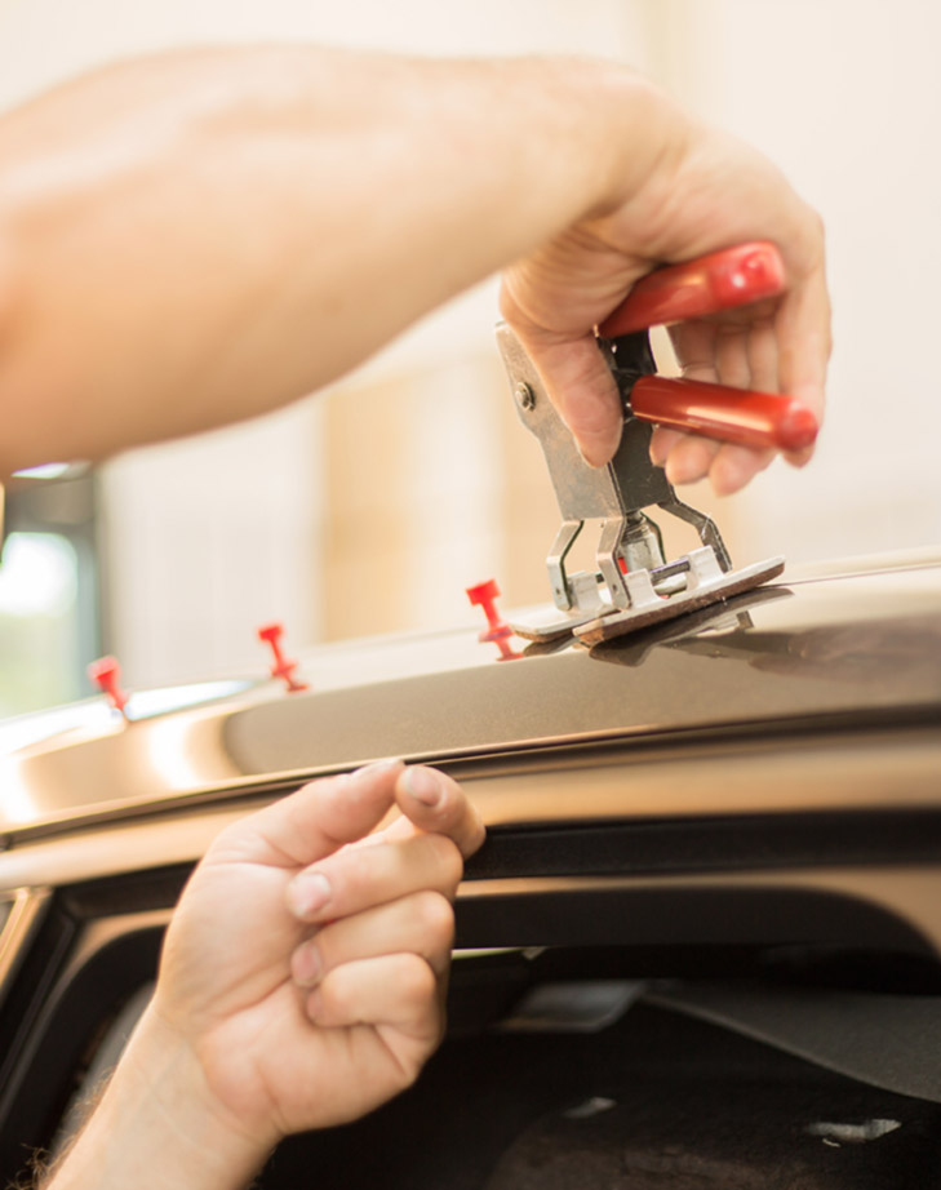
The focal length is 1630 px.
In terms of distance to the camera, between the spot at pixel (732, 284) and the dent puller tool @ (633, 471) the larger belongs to the dent puller tool @ (633, 471).
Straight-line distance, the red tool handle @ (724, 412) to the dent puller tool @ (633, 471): 81 millimetres.
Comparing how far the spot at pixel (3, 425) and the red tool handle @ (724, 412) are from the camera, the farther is the red tool handle @ (724, 412).
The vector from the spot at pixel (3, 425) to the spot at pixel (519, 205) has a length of 169 millimetres.
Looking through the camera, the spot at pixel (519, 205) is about 504 millimetres away.
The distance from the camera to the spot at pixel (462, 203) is 490 millimetres.
